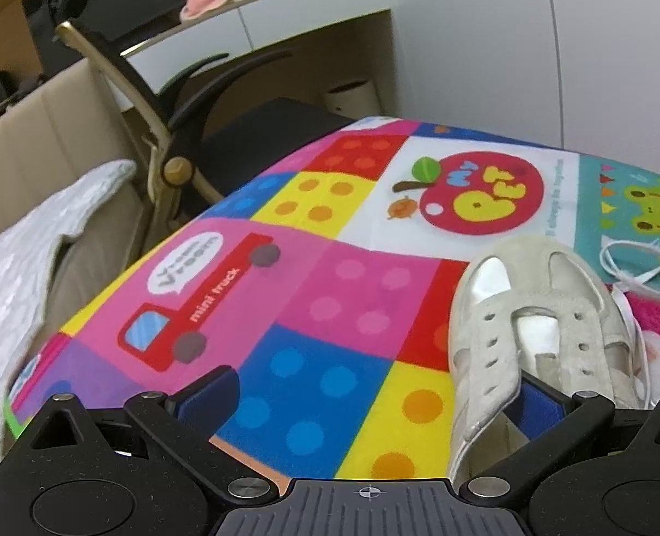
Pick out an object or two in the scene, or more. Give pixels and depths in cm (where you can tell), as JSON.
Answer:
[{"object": "office chair", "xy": [165, 128], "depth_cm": 66.7}, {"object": "beige high-top shoe", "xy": [540, 314], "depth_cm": 17.0}, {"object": "white lace", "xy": [634, 265]}, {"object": "play mat", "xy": [312, 303], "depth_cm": 30.6}]

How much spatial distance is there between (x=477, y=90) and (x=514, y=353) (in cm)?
97.9

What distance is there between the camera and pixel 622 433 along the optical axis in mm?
76

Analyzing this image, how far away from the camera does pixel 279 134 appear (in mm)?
995

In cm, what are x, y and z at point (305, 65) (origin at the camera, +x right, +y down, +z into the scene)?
(-12.1, -89.1, 163.6)

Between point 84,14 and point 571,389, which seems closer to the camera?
point 571,389

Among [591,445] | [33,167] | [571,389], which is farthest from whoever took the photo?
[33,167]

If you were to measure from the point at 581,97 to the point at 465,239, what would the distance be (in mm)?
510

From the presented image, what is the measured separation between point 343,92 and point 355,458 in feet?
5.62

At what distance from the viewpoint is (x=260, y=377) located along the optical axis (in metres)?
0.26

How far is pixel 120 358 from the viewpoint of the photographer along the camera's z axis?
0.943 ft

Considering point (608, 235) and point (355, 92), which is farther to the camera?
point (355, 92)

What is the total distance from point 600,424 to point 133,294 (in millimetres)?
370

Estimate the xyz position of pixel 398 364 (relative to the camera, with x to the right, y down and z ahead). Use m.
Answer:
(0.043, 0.061, 0.250)

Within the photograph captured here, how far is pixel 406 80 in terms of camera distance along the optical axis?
137.6 centimetres

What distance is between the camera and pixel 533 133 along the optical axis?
0.78m

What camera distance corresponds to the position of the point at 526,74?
697 mm

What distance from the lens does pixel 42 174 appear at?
1.09 m
